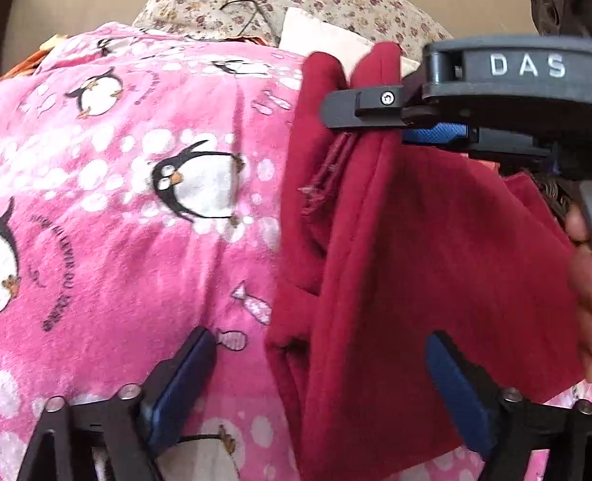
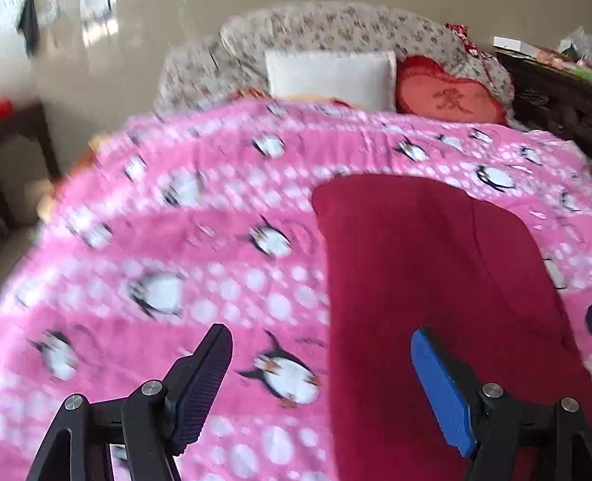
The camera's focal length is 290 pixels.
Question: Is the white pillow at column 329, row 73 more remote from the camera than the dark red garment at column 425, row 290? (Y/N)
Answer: Y

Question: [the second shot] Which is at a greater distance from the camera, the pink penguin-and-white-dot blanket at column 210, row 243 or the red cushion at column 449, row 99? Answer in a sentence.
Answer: That's the red cushion.

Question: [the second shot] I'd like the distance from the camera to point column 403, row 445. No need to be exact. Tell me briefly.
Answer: 11cm, roughly.

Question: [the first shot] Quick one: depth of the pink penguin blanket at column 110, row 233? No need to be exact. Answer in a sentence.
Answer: I'd estimate 11cm.

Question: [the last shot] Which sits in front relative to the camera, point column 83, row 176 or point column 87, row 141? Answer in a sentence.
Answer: The closer one is point column 83, row 176.

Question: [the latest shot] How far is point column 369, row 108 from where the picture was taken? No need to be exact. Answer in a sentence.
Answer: The depth is 79cm.

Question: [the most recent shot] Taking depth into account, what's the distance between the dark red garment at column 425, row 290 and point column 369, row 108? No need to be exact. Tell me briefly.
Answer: Roughly 77cm.

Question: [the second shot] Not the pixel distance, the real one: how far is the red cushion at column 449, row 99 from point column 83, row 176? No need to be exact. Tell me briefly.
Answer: About 98cm, straight-line.

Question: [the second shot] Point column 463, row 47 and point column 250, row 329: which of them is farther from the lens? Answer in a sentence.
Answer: Point column 463, row 47 is the farther one.

